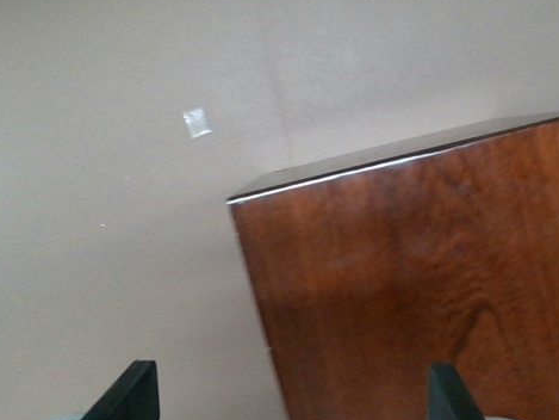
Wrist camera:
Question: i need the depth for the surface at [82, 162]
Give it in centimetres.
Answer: Approximately 54.3 centimetres.

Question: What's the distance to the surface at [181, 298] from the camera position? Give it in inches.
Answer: Roughly 21.9 inches from the viewpoint.

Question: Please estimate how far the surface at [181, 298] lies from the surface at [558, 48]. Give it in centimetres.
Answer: Close to 50.5 centimetres.

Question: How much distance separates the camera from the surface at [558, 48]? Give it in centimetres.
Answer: I'd say 47.9 centimetres.

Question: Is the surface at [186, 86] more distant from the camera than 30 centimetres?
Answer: Yes.

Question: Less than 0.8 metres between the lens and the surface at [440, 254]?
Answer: Yes.

